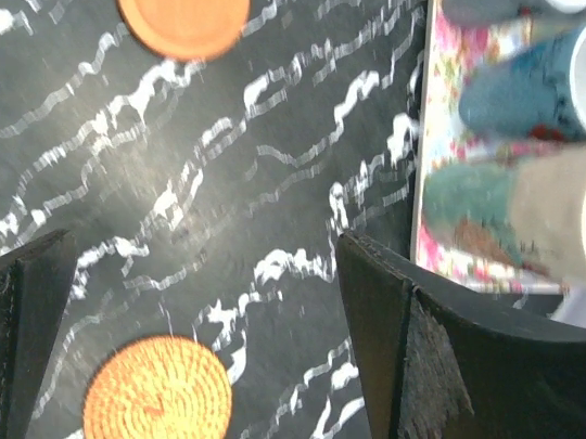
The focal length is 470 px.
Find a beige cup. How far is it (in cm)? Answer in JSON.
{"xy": [580, 199], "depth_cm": 25.0}
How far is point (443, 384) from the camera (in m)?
0.078
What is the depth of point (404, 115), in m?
0.377
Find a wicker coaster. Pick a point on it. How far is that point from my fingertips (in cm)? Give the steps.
Where the fingertips would meet: pixel (202, 239), depth ≈ 14.9 cm
Wicker coaster: pixel (161, 390), depth ≈ 31.1 cm
Forward = object depth - fingertip depth = 31.1 - 14.9 = 16.2 cm
Right of the fingertips ≈ -3.6 cm
Down from the fingertips ≈ 12.0 cm
Distance = √(forward² + right² + down²) = √(16.2² + (-3.6)² + 12.0²) = 20.5 cm
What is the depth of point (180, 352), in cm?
31.6
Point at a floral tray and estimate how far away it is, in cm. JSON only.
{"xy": [461, 48], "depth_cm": 39.1}
